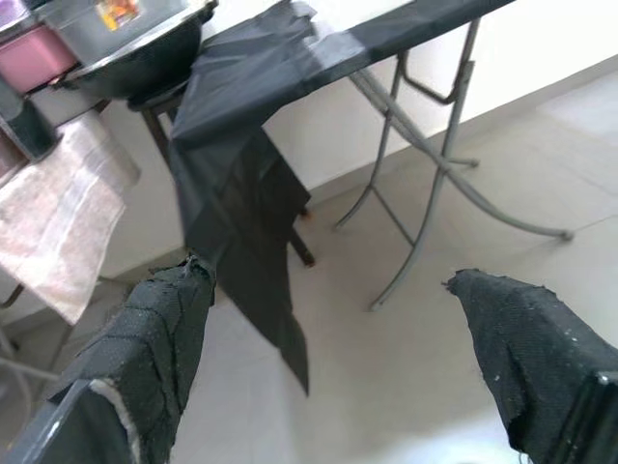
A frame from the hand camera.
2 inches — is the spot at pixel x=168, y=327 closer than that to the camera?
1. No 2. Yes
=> 1
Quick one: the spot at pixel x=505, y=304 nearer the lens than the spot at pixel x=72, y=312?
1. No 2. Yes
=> 2
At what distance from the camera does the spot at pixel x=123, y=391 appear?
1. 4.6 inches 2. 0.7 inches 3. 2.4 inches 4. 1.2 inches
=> 3
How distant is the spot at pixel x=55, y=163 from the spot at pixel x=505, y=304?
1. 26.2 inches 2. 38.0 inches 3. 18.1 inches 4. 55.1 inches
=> 2
